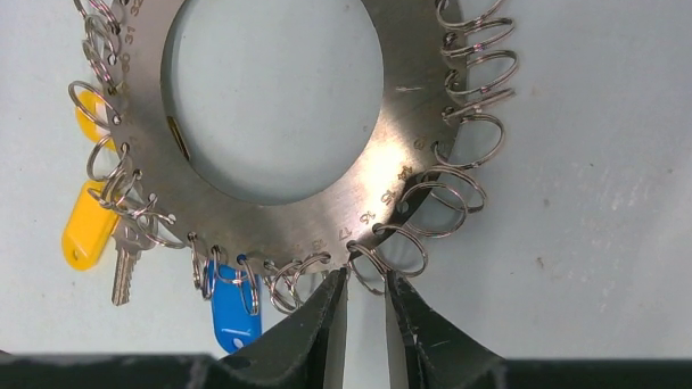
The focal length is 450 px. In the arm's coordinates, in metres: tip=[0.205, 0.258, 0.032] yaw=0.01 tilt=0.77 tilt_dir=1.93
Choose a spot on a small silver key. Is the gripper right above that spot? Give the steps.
Small silver key: pixel (130, 239)
Spot straight below the gripper: (378, 271)
Error right in the image ≈ -0.117 m
Error up in the image ≈ 0.005 m
Image right, in the arm's axes = (cos(yaw), sin(yaw)) = (cos(0.01), sin(0.01)) = (1.000, 0.010)
Image up, in the arm's axes = (-sin(yaw), cos(yaw)) = (-0.010, 1.000)
Move = error right × image right + error up × image up = -0.117 × (1.000, 0.010) + 0.005 × (-0.010, 1.000) = (-0.117, 0.004) m
Goal = tip + move = (0.205, 0.258) + (-0.117, 0.004) = (0.088, 0.262) m
Length of the move = √((-0.117)² + 0.004²) = 0.117 m
Lined up (within 0.02 m)? 0.117 ≥ 0.02, so no
